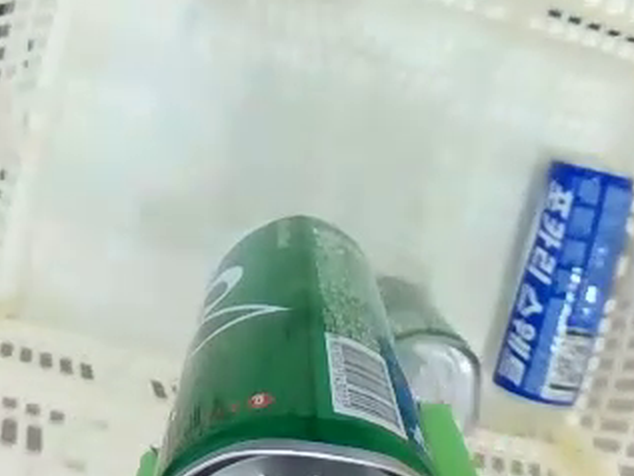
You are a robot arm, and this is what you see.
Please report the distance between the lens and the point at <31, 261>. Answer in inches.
Around 16.0 inches.

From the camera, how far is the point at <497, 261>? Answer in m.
Around 0.418 meters.

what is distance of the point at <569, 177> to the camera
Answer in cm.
Around 37.4 centimeters.

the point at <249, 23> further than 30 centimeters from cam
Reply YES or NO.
YES.

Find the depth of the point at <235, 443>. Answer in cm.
Around 10.2 centimeters.

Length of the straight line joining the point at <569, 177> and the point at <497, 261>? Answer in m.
Around 0.070 meters.

